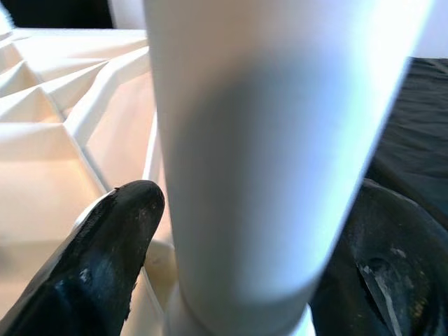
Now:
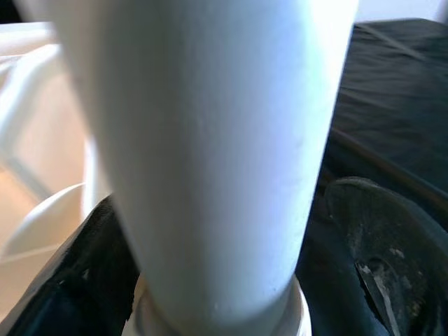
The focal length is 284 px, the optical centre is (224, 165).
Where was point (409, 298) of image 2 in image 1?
on the gripper
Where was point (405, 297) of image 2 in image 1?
on the gripper
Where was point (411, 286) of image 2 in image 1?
on the gripper
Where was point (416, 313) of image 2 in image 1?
on the gripper
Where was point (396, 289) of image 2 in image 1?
on the gripper
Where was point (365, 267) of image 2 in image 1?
on the gripper
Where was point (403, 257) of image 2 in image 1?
on the gripper
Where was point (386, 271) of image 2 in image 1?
on the gripper
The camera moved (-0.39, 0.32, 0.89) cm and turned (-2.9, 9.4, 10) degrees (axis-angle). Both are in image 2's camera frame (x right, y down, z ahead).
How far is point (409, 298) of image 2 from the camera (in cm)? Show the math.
Same point in image 1: it moves with the camera, so can't triangulate
Estimated depth: about 6.2 cm
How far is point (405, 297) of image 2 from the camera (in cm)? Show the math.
Same point in image 1: it moves with the camera, so can't triangulate
Estimated depth: about 6.3 cm
